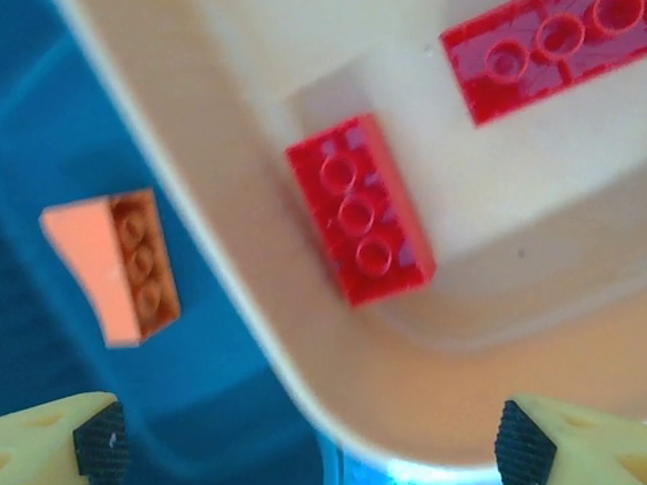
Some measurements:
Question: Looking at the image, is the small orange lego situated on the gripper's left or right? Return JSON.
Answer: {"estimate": "left"}

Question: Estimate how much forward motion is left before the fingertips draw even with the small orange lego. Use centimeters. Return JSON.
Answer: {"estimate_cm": 12.6}

